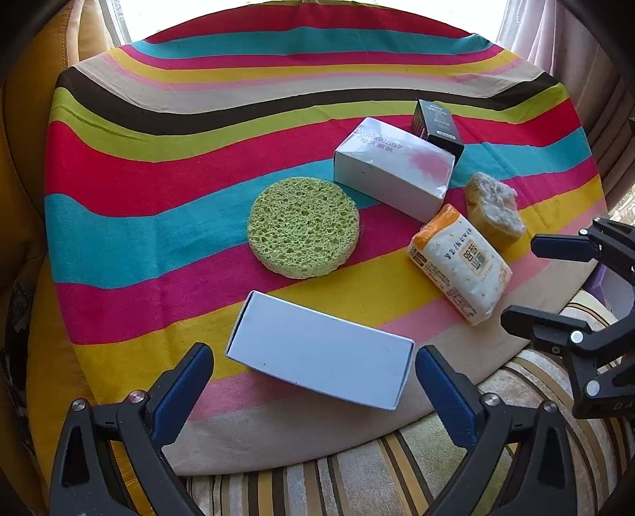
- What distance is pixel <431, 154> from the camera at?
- Approximately 6.5 inches
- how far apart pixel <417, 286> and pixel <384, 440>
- Approximately 4.2 inches
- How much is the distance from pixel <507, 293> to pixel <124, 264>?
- Approximately 12.4 inches
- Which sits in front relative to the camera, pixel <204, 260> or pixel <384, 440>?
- Pixel <384, 440>
